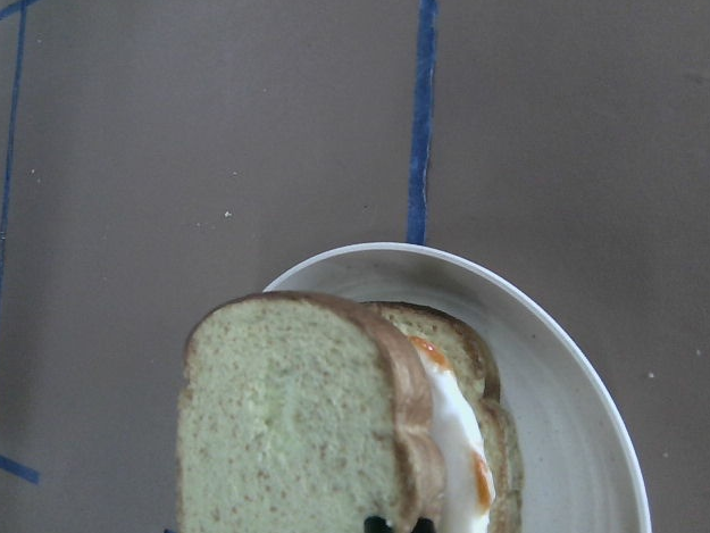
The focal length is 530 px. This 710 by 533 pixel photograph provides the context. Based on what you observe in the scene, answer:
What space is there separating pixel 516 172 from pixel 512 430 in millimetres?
106

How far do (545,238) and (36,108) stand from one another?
17.42 inches

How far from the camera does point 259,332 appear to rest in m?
0.156

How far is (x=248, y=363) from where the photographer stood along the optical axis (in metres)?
0.157

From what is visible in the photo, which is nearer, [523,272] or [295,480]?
[295,480]

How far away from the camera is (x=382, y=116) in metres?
0.260

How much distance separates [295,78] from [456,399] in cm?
20.3

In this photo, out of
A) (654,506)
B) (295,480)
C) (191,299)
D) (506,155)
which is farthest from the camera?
(191,299)

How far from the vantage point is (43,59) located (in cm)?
45.1

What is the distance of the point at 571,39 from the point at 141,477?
34.8 centimetres

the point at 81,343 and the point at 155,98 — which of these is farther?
the point at 81,343

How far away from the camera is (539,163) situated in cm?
21.7

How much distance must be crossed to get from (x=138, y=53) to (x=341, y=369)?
1.085 ft

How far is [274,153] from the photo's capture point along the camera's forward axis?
297 millimetres

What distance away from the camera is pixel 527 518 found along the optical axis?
0.665 ft

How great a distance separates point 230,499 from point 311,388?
44 millimetres

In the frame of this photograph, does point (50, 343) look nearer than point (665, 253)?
No

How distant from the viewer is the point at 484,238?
0.227m

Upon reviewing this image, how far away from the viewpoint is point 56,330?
0.410 m

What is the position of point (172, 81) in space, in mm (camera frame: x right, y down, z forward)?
(-122, -124, 351)

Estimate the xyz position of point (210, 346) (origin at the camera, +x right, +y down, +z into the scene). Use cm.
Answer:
(-4.5, 2.5, 16.5)

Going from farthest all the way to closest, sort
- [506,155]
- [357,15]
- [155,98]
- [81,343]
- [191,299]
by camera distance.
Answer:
[81,343] > [155,98] > [191,299] > [357,15] > [506,155]

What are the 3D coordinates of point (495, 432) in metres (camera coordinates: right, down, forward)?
(0.053, 0.062, 0.197)
